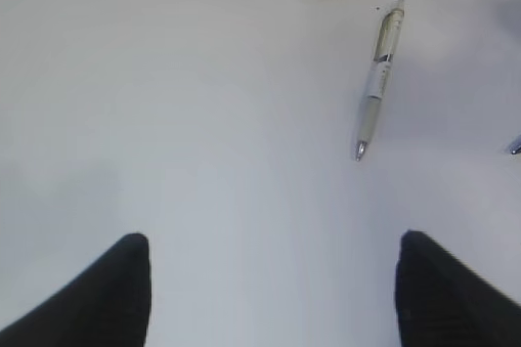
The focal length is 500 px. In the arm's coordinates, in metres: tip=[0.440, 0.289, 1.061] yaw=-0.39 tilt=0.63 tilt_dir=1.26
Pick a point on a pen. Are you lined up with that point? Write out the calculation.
Pen: pixel (391, 25)
Going straight down, the gripper lands at: (287, 271)
Offset right in the image ≈ 0.088 m
Offset up in the image ≈ 0.204 m
Image right, in the arm's axes = (cos(yaw), sin(yaw)) = (cos(-0.39), sin(-0.39)) = (0.925, -0.380)
Image up, in the arm's axes = (-sin(yaw), cos(yaw)) = (0.380, 0.925)
Move = offset right · image right + offset up · image up = 0.088 · (0.925, -0.380) + 0.204 · (0.380, 0.925) = (0.159, 0.155) m
Goal = tip + move = (0.440, 0.289) + (0.159, 0.155) = (0.599, 0.444) m
Length of the move = √(0.159² + 0.155²) = 0.222 m
Lined up (within 0.02 m)? 0.222 ≥ 0.02, so no
